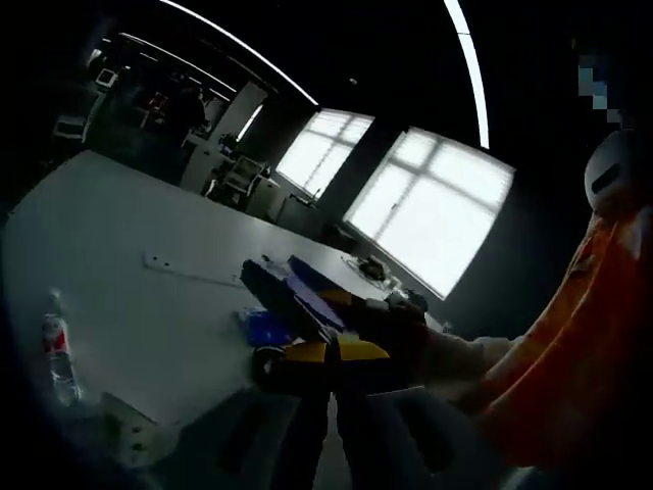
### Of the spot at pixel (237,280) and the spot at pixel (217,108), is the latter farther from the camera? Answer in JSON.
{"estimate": true}

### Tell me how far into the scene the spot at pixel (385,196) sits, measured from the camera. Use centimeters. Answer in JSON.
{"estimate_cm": 280}

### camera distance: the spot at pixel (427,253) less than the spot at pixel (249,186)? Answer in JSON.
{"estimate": true}

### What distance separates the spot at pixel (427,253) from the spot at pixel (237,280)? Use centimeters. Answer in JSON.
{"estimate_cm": 221}

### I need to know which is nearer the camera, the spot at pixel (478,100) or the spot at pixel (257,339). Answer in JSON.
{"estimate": "spot at pixel (257,339)"}

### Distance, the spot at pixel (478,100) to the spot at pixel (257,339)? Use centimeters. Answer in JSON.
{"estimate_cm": 212}

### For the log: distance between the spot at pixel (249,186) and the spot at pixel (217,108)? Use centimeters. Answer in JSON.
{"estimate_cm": 349}

